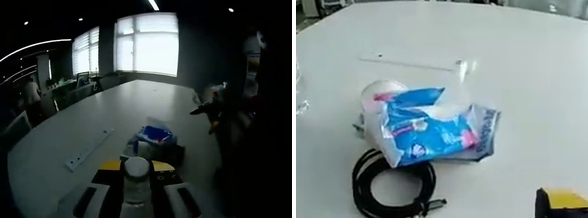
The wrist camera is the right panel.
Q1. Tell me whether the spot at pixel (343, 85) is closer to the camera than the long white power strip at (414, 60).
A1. Yep

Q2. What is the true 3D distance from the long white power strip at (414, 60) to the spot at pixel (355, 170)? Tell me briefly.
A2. Somewhere around 33.6 cm.

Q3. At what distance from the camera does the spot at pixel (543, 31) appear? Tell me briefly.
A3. The depth is 70.6 cm.

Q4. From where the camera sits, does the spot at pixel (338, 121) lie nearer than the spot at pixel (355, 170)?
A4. Nope

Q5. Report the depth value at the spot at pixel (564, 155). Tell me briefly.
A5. 31.4 cm or so.

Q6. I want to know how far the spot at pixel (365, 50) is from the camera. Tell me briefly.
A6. I'd estimate 60.2 cm.

